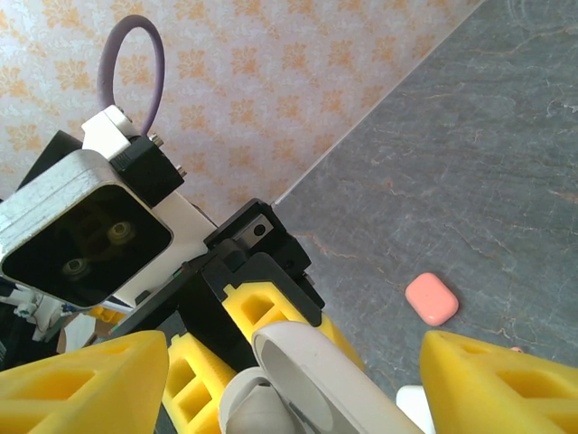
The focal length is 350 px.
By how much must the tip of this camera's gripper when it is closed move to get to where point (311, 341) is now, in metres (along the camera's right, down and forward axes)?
(0.004, -0.005, -0.009)

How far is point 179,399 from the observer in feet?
0.379

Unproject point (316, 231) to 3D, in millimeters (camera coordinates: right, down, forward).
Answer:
(41, 29, 615)

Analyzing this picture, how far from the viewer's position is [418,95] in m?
0.616

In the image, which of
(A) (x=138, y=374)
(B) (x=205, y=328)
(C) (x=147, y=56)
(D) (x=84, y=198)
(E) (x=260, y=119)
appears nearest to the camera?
(A) (x=138, y=374)

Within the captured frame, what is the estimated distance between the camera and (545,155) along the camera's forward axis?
0.416 m

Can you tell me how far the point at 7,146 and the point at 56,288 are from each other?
641mm

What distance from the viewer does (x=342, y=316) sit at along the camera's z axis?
0.490m

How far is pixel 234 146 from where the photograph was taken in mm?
726

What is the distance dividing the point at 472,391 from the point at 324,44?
0.698m

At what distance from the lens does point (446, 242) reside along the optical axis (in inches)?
17.45

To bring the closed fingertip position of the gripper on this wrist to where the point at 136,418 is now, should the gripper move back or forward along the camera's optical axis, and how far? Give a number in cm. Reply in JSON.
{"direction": "back", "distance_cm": 1.7}

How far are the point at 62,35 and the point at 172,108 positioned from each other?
18.9 centimetres

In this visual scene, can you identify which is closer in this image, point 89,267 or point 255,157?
point 89,267

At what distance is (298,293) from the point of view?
4.97 inches

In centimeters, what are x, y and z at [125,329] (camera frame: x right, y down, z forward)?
(-6.9, 4.8, 14.5)

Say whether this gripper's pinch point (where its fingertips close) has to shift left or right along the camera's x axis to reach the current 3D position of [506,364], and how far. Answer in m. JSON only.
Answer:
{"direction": "right", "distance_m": 0.043}

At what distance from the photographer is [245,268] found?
5.44 inches

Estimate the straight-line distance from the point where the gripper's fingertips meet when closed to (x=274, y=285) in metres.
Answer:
0.039

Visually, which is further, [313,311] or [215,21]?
[215,21]

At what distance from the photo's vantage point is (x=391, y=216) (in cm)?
52.2

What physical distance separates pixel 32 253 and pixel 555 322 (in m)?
0.406

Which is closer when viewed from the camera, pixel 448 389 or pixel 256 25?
pixel 448 389

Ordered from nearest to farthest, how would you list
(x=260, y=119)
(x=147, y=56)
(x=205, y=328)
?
(x=205, y=328) → (x=147, y=56) → (x=260, y=119)

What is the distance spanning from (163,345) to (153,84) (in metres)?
0.616

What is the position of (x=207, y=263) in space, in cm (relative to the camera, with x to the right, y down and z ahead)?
(-3.6, 2.1, 14.8)
